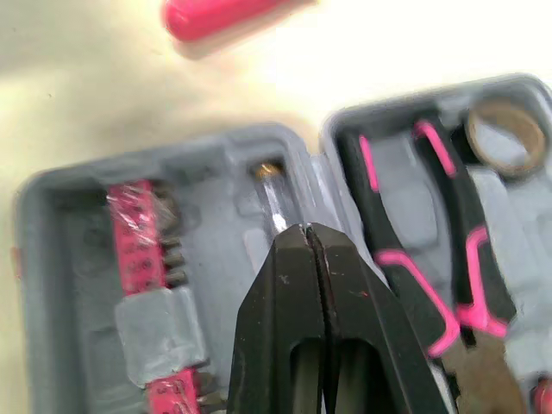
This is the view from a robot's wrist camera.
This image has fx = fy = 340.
Pixel (132, 263) nearer to the lens than pixel (313, 116)?

Yes.

Can you tell how far pixel (157, 213) is from the camera? Use a full sentence.

The distance from the camera to pixel (157, 213) is 5.4 inches.

Looking from the camera, how much further away is pixel (541, 195) than pixel (481, 361)? Use a full sentence.

Measured from the camera, pixel (541, 195) sits behind pixel (481, 361) by 1.0 inches.

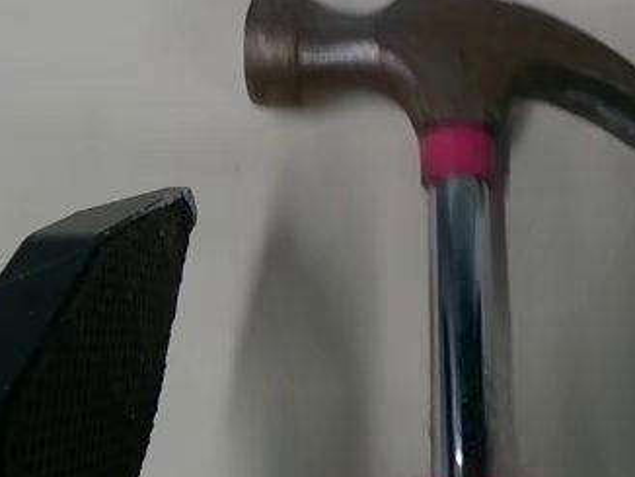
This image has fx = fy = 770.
Pixel (308, 242) nearer to the lens than pixel (149, 402)?

No.

Can you tell how far pixel (244, 238) is from the camera? Use a full sentence.

The distance from the camera to pixel (244, 238) is 4.9 inches.

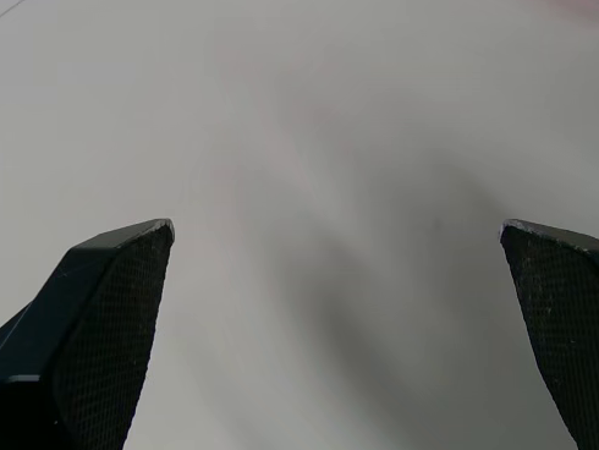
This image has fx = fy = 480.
Pixel (293, 316) nearer to the lens than pixel (578, 338)?

No.

Can you tell how far pixel (130, 323) is from the camera? Use a full sentence.

The distance from the camera to pixel (130, 323) is 3.0 inches.

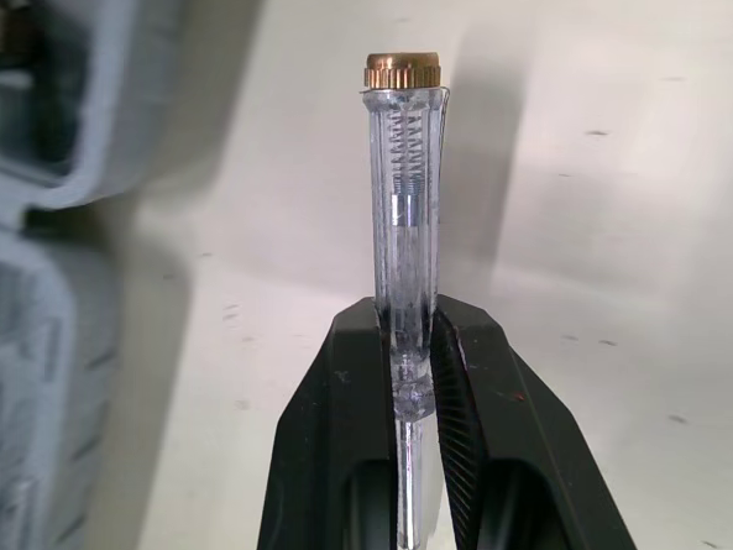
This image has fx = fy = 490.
Can you tell how far pixel (642, 181) is from the camera? Use a full sentence.

The distance from the camera to pixel (642, 181) is 3.8 inches.

